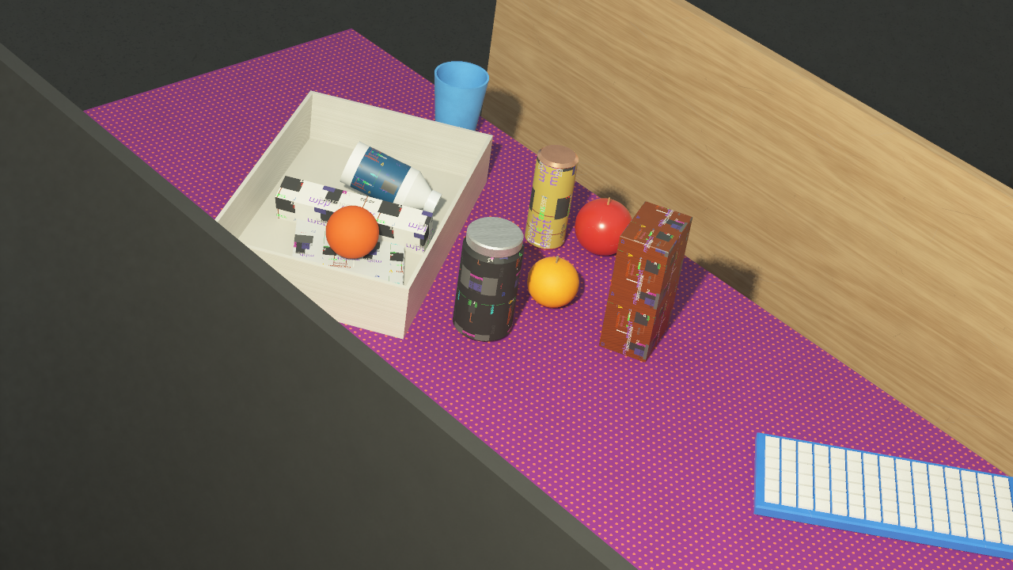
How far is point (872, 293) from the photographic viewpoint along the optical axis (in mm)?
2656

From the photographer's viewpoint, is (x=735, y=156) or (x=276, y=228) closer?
(x=276, y=228)

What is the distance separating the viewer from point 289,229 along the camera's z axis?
2380mm

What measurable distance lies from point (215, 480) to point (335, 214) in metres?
0.401

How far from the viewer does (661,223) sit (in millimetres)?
2201

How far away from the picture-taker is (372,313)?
7.281 feet

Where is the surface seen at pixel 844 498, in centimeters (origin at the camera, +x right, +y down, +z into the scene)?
(37.7, 23.8, 206.7)

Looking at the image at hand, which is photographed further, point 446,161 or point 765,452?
point 446,161

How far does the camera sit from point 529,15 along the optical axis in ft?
9.876

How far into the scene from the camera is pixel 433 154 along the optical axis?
2.525 metres

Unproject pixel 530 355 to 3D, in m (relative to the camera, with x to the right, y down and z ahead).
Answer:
(0.029, 0.085, 2.235)

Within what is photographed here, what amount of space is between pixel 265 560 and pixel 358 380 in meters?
0.364

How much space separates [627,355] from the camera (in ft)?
7.399

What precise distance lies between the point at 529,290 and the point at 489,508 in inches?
25.58

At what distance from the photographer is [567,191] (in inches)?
93.21

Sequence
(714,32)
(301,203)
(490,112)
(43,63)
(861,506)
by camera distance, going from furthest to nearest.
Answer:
(43,63) → (490,112) → (714,32) → (301,203) → (861,506)

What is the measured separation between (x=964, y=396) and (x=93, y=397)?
1.194 meters
